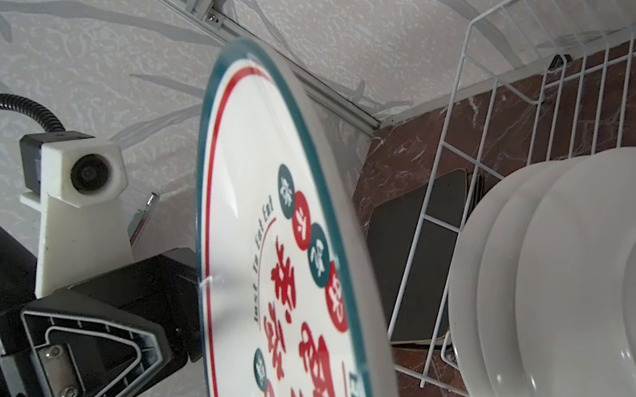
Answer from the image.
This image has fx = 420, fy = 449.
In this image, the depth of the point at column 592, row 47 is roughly 46.7 cm.
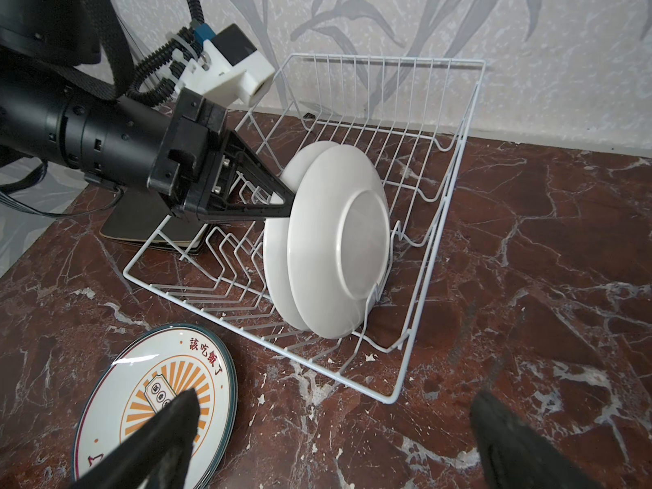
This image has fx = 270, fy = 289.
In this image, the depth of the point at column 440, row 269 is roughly 37.9 cm.
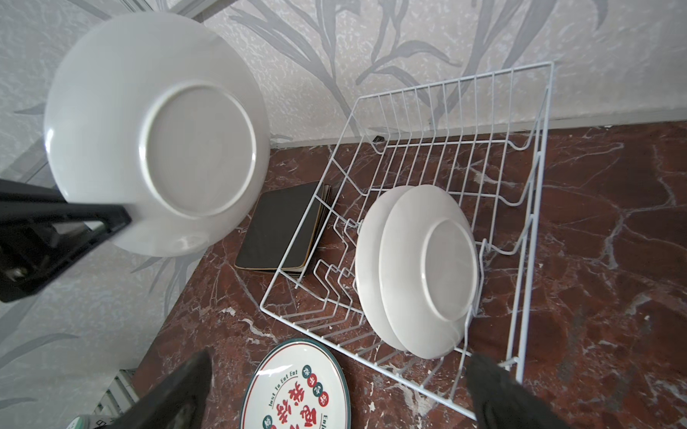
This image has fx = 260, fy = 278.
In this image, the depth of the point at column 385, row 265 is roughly 27.2 cm.
